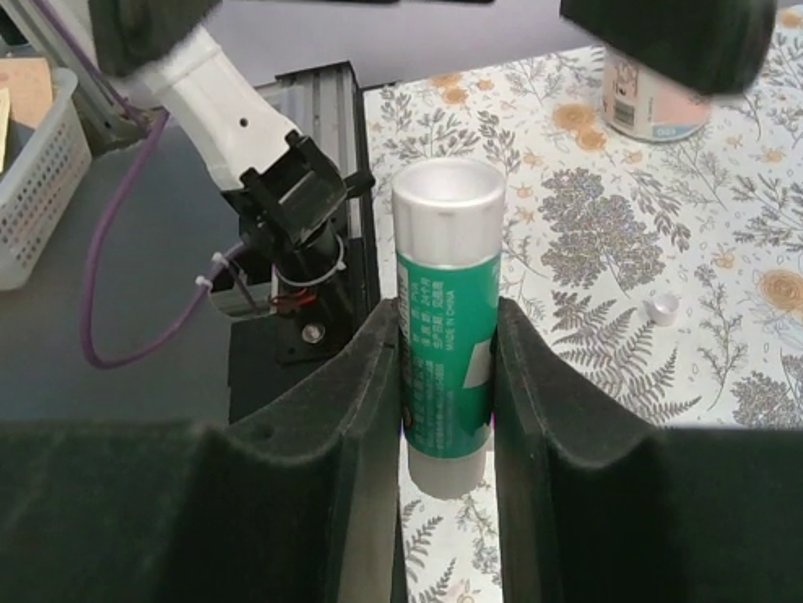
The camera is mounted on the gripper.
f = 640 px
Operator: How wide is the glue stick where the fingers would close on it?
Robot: Looks like 0.017 m.
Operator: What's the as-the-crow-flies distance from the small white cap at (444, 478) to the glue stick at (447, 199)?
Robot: It comes to 0.063 m.
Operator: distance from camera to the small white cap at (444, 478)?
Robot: It's roughly 0.132 m from the lens.
